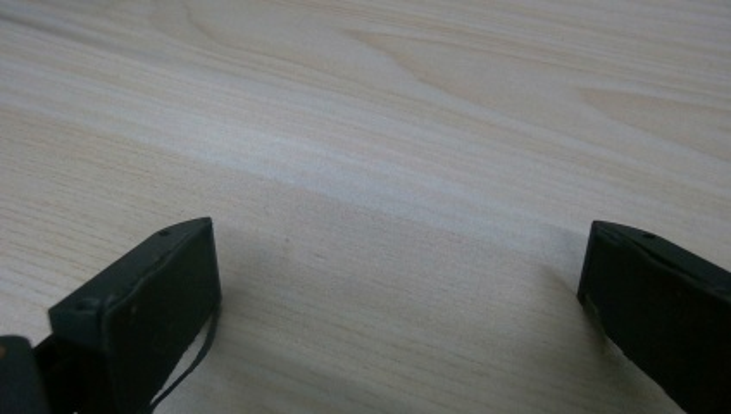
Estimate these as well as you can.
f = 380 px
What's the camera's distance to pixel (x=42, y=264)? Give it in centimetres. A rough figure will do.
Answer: Roughly 10 centimetres from the viewpoint.
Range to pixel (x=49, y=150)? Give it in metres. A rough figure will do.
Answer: I'd estimate 0.12 metres.
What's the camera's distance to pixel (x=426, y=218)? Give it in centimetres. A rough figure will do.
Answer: Close to 11 centimetres.
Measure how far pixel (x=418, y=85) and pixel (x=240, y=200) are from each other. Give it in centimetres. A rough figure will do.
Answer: It comes to 7 centimetres.
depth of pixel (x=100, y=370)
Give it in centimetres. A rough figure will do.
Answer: Looks like 5 centimetres.
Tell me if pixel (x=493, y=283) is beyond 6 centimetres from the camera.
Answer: yep
